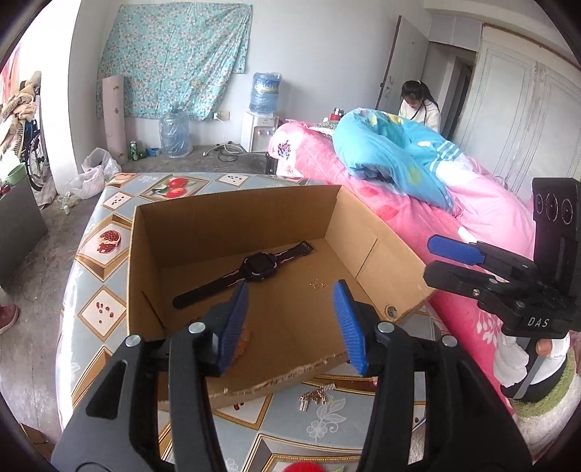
> How far off is point (210, 82) from whoever took this picture? Give it in centimetres.
156.0 centimeters
> what is distance between the table at (105, 269) and the small gold earring at (317, 284)
Give it in centimetres.
34.0 centimeters
> So how far away from us is the small gold earring at (317, 284) in this picture? Give it in centimetres.
32.8 centimeters
